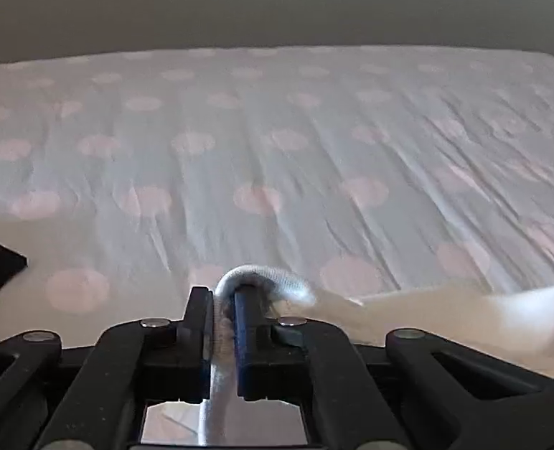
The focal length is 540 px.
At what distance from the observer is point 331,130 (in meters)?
0.901

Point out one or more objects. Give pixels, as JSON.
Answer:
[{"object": "white garment", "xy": [545, 336]}]

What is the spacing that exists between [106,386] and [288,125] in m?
0.854

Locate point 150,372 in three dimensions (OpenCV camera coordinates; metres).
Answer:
(-0.023, 0.028, 0.096)

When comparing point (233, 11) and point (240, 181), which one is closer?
point (240, 181)

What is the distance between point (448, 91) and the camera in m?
1.096

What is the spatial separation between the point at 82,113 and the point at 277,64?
469mm

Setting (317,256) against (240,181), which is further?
(240,181)

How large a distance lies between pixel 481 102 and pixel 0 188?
918 millimetres

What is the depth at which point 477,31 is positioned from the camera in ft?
7.177

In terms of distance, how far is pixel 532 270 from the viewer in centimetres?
61.3

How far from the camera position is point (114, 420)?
0.228 feet

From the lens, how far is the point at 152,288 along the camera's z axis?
0.564 meters

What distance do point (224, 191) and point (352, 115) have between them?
35.2 cm

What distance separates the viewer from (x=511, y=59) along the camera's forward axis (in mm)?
1351

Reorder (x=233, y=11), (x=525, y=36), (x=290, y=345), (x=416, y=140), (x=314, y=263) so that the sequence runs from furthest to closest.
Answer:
(x=525, y=36) > (x=233, y=11) > (x=416, y=140) > (x=314, y=263) > (x=290, y=345)

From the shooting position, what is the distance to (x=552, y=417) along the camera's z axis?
0.068m

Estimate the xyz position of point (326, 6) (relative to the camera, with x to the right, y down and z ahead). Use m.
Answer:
(0.209, -0.848, 1.999)
